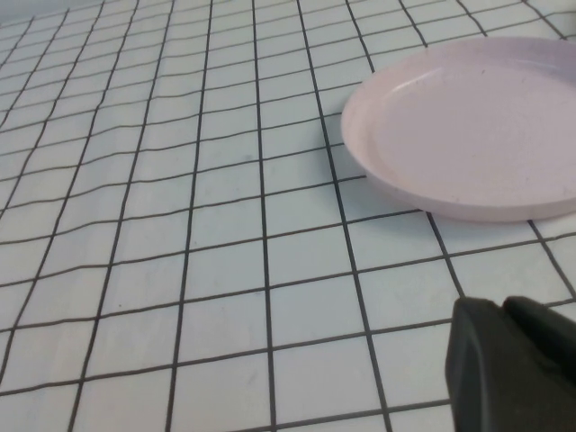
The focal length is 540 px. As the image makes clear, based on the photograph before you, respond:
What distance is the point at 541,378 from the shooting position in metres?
0.077

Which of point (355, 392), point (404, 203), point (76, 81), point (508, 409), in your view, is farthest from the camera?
point (76, 81)

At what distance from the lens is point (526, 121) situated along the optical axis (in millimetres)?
351

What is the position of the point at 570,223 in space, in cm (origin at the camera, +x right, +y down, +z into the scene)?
(14.9, 0.0, 28.6)

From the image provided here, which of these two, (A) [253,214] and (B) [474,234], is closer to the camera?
(B) [474,234]

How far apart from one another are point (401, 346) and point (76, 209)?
0.821 feet

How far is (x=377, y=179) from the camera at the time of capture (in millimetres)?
312

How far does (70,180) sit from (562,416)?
0.404 metres

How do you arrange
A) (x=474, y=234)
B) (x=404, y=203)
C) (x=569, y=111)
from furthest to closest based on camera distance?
(x=569, y=111)
(x=404, y=203)
(x=474, y=234)

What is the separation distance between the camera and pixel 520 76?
38.8 cm

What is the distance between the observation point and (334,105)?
1.371 ft

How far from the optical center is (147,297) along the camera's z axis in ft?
1.013

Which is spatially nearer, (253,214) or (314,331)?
(314,331)

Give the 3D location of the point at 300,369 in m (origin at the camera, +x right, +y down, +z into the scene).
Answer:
(0.007, 0.069, 0.255)

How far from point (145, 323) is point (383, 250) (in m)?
0.136

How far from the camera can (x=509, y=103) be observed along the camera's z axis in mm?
369

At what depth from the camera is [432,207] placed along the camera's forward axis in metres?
0.295

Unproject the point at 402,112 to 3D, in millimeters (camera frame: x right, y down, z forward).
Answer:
(84, -79, 386)

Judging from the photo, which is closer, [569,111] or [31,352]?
[31,352]

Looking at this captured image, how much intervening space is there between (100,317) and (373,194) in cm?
17.4

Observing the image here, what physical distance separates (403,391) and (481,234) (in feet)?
0.335

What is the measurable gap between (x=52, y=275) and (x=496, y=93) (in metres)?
0.318

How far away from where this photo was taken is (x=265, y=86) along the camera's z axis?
0.461 meters
